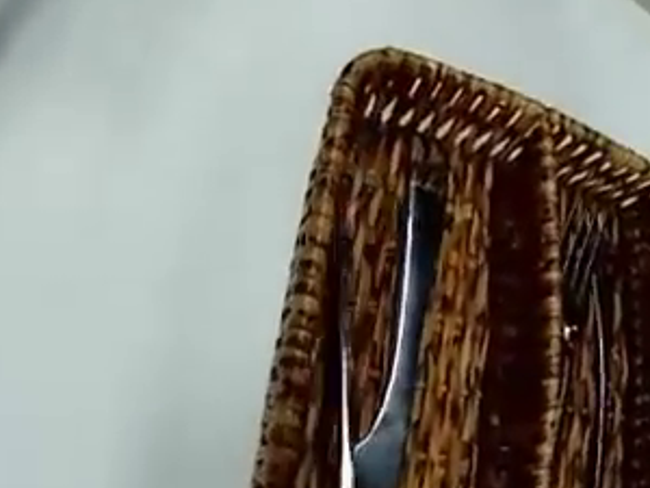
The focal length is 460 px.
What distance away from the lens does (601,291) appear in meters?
0.20

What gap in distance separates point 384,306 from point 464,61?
0.561 feet

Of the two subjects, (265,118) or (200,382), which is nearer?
(200,382)

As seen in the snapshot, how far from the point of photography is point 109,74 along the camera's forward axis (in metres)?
0.20

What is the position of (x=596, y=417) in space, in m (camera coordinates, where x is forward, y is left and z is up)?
(0.174, -0.126, -0.075)

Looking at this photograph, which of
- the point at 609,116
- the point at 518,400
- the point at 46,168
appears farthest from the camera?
the point at 609,116

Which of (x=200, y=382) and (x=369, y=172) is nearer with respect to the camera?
(x=200, y=382)

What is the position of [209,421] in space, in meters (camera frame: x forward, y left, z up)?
(0.155, 0.043, -0.064)

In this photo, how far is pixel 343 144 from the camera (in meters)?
0.15

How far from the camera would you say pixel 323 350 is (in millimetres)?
127

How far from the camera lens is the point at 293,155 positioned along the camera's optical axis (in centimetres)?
20.6

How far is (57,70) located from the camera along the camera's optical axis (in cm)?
20.2

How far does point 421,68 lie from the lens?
17.3 centimetres

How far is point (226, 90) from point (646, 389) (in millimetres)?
246

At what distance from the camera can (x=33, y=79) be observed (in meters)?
0.20

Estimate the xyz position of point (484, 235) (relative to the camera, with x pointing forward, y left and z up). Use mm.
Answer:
(198, -71, 5)

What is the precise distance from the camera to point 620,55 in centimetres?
31.6

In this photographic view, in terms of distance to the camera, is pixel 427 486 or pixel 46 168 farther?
pixel 46 168

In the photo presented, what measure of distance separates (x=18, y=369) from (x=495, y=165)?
22.6 cm

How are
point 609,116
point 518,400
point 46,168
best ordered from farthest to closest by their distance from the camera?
point 609,116 → point 46,168 → point 518,400

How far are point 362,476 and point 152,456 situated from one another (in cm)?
7.8

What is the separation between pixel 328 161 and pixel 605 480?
184 mm

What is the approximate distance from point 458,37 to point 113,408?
0.916ft
